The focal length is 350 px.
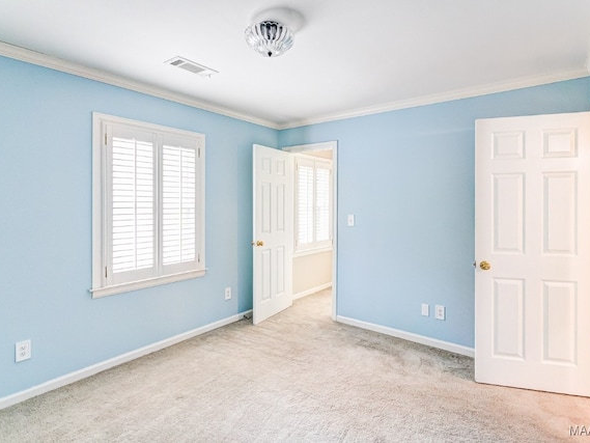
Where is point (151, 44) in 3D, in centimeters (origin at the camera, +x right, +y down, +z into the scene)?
(-93, -116, 229)

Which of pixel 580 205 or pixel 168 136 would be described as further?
pixel 168 136

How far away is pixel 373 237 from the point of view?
372 cm

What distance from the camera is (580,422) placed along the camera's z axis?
6.81 feet

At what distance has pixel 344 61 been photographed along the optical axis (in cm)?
255

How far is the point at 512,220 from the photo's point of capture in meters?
2.48

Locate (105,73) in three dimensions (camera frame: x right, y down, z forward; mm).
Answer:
(-1490, -1167, 2776)

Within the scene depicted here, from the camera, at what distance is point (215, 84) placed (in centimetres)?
307

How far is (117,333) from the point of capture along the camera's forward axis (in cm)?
296

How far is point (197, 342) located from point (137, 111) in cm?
221

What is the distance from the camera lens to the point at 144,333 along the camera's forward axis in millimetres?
3162

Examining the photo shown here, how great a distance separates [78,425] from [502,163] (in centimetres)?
329

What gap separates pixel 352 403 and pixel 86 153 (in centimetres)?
269

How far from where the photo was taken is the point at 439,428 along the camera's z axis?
2.06 meters

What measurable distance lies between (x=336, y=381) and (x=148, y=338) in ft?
5.71

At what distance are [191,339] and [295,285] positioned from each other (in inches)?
72.3

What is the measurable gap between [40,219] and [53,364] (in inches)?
41.7

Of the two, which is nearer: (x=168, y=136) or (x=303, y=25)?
(x=303, y=25)

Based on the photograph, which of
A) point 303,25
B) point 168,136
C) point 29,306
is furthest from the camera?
point 168,136

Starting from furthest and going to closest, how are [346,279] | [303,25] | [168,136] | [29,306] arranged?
[346,279], [168,136], [29,306], [303,25]

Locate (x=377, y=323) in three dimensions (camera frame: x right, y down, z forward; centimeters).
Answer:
(90, 110, 373)

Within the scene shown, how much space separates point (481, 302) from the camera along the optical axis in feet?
8.43

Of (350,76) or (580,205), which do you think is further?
(350,76)
